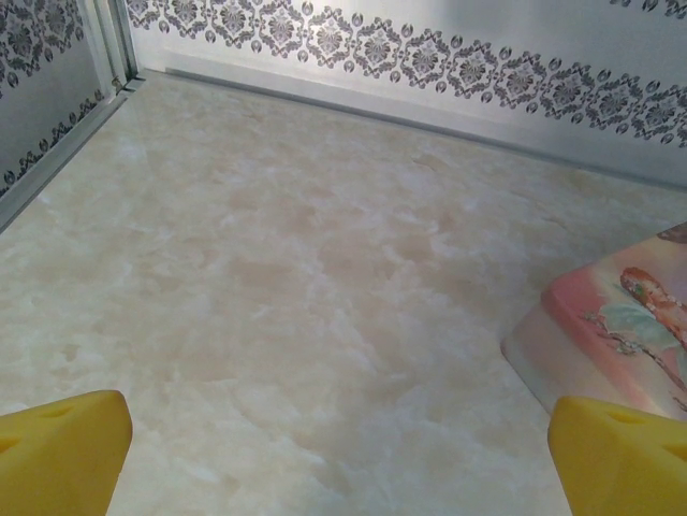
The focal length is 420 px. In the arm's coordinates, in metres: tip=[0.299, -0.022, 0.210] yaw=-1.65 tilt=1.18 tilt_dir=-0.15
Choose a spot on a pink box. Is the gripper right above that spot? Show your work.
Pink box: pixel (604, 335)
Spot straight below the gripper: below the picture
Error right in the picture ≈ 0.190 m
Error up in the picture ≈ 0.104 m
Picture right, in the arm's axes = (cos(yaw), sin(yaw)) = (cos(-1.65), sin(-1.65)) = (-0.079, -0.997)
Picture up, in the arm's axes = (-sin(yaw), cos(yaw)) = (0.997, -0.079)
Move = error right × picture right + error up × picture up = 0.190 × (-0.079, -0.997) + 0.104 × (0.997, -0.079) = (0.089, -0.198) m
Goal = tip + move = (0.299, -0.022) + (0.089, -0.198) = (0.388, -0.220) m
Length of the move = √(0.089² + (-0.198)²) = 0.217 m
Lined up (within 0.02 m)? 0.217 ≥ 0.02, so no
